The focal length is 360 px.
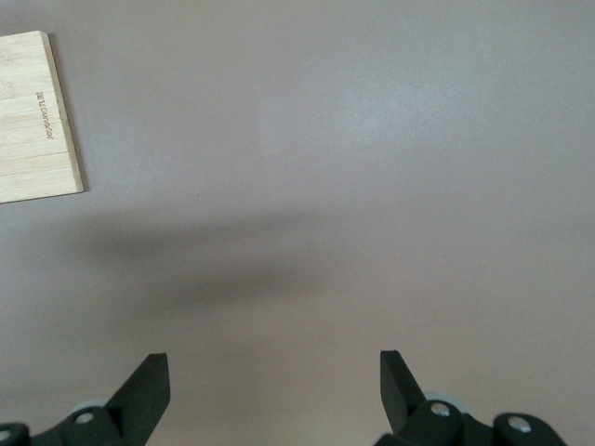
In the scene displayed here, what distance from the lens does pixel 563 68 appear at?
48.8cm

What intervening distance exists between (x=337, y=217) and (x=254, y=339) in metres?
0.248

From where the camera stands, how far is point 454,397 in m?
0.590

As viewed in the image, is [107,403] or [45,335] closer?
[107,403]

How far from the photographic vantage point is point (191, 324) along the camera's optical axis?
0.603m

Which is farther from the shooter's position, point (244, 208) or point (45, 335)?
point (45, 335)

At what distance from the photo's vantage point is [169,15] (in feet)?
1.690

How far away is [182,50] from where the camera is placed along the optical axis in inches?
20.58

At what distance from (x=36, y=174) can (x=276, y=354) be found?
1.567ft

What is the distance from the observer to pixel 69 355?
63.2 centimetres

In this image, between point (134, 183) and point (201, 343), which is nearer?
point (134, 183)

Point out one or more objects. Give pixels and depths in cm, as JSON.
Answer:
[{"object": "cutting board", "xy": [33, 116], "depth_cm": 53.9}]

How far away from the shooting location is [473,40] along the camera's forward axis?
490 mm

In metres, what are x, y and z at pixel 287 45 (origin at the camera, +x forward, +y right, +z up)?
(0.510, -0.017, 0.256)

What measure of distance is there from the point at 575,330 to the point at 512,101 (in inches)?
14.40

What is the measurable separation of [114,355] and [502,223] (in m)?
0.674

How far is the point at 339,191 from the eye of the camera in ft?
1.783

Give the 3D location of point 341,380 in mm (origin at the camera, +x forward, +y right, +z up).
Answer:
(601, 70, -262)
